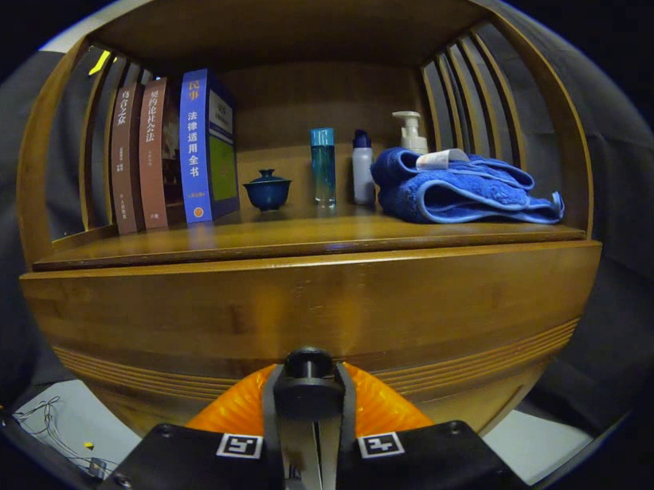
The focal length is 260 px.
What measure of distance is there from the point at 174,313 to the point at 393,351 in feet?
0.410

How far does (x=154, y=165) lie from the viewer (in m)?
0.271

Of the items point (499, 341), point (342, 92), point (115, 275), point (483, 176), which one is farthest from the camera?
point (342, 92)

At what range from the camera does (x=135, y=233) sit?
0.251m

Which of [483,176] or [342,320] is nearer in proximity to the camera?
[342,320]

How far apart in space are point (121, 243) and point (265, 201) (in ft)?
0.688

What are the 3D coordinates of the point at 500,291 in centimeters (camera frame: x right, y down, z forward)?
(10.7, 3.0, 13.2)

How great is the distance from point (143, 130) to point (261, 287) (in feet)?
1.057

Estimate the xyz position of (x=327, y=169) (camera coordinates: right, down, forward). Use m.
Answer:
(0.002, -0.130, 0.373)

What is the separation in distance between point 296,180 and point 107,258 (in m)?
0.371

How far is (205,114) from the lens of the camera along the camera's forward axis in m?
0.277

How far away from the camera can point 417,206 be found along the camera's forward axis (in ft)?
0.615

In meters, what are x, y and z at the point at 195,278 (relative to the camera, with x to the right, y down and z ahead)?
(-0.066, 0.019, 0.118)

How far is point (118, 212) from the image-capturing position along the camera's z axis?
0.258m

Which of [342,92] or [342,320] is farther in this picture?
[342,92]

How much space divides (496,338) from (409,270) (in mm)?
93

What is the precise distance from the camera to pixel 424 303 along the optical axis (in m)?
0.130

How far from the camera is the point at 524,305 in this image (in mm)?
135

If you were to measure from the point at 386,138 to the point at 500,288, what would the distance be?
1.374 feet

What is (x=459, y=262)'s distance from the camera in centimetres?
12.7

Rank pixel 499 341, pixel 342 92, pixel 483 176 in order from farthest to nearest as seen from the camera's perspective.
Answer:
pixel 342 92
pixel 483 176
pixel 499 341

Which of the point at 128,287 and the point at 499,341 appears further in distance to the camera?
the point at 499,341

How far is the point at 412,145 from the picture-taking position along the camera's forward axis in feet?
1.233
